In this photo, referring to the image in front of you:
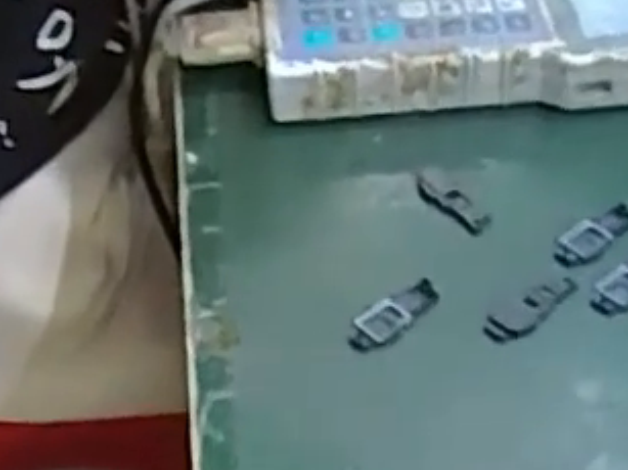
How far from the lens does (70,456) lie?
78.0 cm

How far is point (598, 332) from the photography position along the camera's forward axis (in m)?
0.428

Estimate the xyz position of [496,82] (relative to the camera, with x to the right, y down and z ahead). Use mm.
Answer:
(78, -65, 509)

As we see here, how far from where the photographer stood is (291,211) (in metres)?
0.478

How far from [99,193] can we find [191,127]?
195mm

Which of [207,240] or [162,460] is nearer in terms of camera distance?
[207,240]

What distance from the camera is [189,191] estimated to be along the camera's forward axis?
19.17 inches

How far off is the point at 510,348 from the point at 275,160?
0.441 ft

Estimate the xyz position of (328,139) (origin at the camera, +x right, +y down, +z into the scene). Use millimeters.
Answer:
(6, -40, 509)

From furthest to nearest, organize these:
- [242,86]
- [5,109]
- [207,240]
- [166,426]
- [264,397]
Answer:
[166,426], [5,109], [242,86], [207,240], [264,397]

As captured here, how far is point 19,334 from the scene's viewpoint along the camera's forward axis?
0.684 meters

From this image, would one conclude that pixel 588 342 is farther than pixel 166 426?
No

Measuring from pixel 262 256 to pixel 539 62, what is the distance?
0.147 metres

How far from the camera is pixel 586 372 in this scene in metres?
0.415

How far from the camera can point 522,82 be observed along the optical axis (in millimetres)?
509

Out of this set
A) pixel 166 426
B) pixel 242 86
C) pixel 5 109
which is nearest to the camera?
pixel 242 86

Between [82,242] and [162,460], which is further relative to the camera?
[162,460]

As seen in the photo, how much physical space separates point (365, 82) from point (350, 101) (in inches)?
0.41

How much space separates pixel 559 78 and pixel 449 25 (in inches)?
2.09

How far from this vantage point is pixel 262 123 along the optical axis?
1.692 ft

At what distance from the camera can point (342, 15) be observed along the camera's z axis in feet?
1.718

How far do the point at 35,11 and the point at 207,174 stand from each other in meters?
0.193

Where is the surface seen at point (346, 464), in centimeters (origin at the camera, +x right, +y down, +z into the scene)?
(1.1, 7.7, 39.1)
